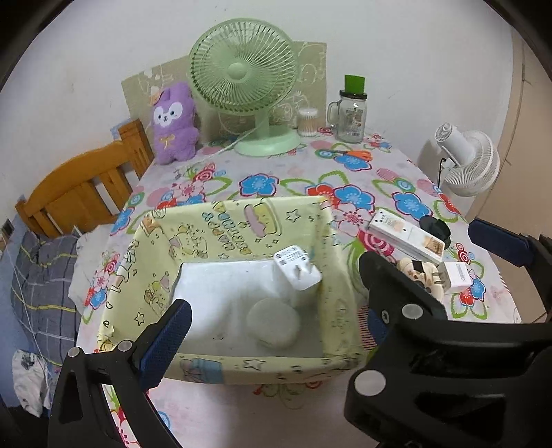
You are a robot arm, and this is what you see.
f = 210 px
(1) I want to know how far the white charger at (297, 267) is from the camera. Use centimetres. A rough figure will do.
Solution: 19 centimetres
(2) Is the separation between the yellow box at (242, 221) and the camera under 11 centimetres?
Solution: no
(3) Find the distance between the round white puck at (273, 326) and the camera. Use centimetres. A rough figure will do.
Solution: 19 centimetres
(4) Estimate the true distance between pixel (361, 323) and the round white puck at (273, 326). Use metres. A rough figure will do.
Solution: 0.10 metres
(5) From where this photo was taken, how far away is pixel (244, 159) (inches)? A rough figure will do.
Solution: 19 inches
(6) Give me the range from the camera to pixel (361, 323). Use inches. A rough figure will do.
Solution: 8 inches
